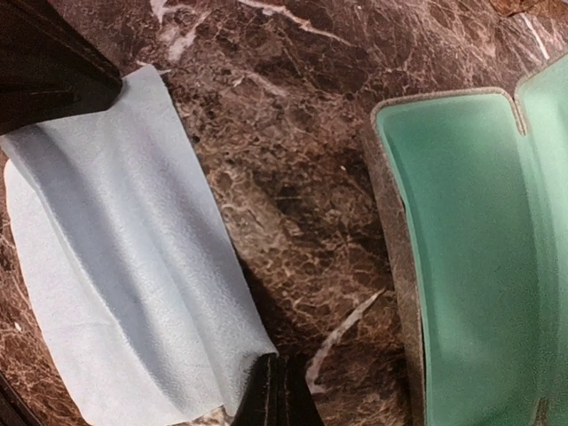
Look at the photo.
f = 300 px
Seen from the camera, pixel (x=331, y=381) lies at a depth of 0.104 metres.
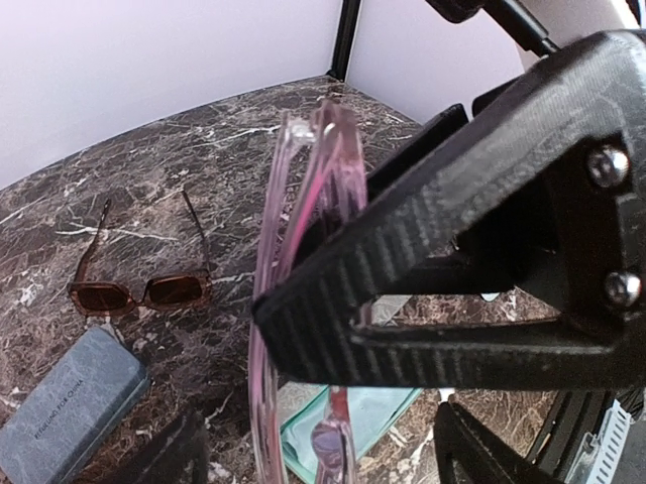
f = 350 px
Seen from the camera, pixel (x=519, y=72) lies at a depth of 0.505 metres.
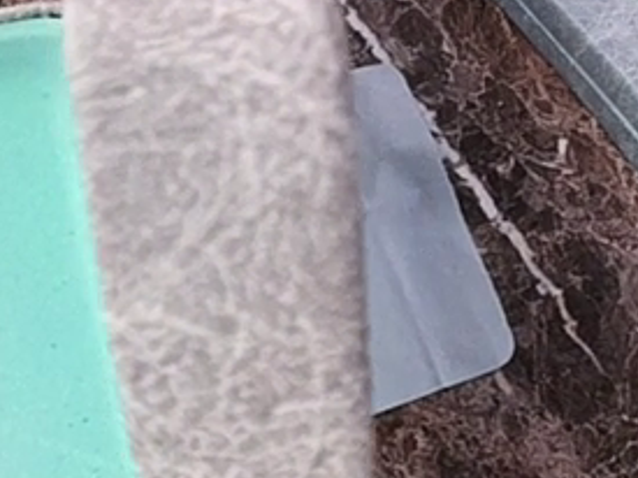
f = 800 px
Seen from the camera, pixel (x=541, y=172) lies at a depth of 0.296 metres.
